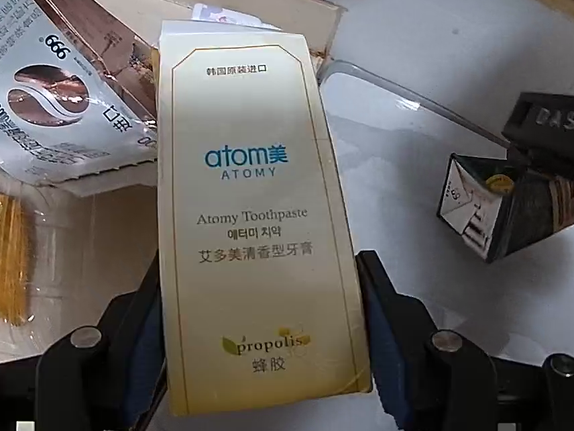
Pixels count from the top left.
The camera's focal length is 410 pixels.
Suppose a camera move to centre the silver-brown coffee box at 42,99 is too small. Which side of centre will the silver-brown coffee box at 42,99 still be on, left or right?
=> left
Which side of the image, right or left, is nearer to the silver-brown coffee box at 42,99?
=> left
